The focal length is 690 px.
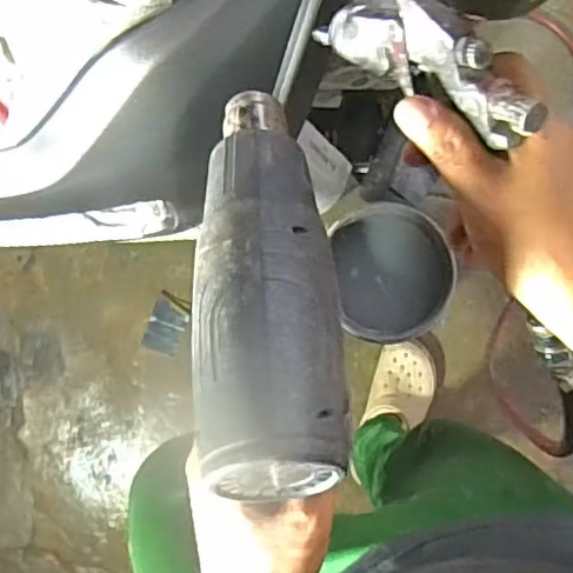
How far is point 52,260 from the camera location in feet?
4.58

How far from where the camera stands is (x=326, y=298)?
1.088 ft

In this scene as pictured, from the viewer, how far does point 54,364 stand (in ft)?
4.65

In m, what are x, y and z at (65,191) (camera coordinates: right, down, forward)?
(-0.206, -0.091, 0.673)

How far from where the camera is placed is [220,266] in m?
0.33

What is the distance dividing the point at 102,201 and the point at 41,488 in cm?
92.4

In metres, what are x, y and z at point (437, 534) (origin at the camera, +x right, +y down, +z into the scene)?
(0.110, 0.179, 0.506)

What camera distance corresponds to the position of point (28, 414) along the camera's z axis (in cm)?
141.8

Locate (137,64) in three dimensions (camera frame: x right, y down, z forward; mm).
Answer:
(-116, -175, 548)

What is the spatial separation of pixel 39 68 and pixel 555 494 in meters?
0.54

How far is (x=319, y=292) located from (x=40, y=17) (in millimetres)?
325

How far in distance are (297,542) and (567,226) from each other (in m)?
0.20

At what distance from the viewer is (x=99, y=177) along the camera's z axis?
0.66m

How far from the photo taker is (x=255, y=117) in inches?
15.85

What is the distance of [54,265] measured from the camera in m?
1.40

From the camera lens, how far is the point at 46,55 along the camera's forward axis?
21.11 inches
